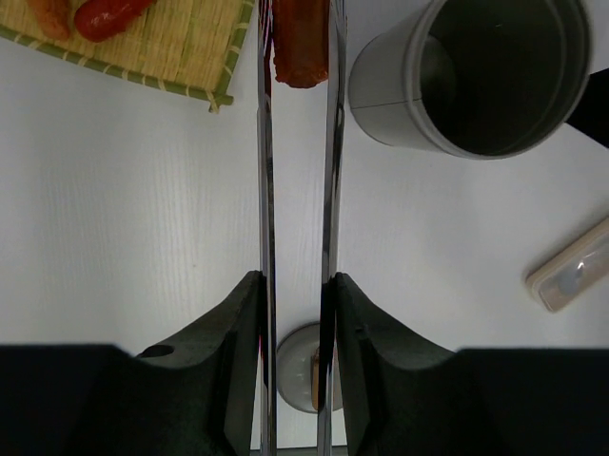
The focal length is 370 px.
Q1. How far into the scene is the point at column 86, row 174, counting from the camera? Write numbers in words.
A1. thirty-four centimetres

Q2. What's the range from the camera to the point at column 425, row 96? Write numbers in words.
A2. thirty-five centimetres

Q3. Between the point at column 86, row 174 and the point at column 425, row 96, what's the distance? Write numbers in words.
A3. thirty-three centimetres

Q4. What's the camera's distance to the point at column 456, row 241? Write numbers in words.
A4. forty centimetres

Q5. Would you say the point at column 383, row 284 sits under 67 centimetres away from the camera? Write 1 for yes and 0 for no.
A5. 1

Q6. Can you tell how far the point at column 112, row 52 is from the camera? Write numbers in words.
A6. thirty-one centimetres

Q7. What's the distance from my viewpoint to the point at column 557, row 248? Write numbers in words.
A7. forty-two centimetres

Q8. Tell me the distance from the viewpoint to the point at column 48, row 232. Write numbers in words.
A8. thirty-five centimetres

